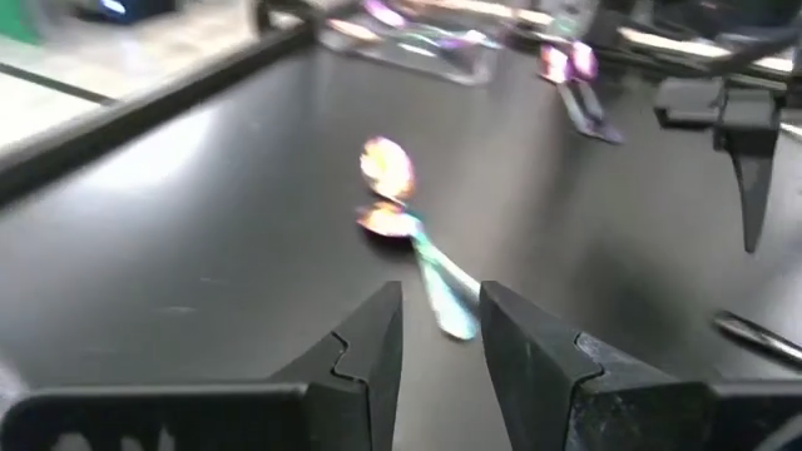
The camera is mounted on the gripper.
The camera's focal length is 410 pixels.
Looking down the gripper's axis, how far ahead of the tips is the iridescent spoons at 391,188?
19.6 centimeters
How far must the arm move sideways so the gripper is aligned with the iridescent spoons at 391,188?
left 2.1 centimeters
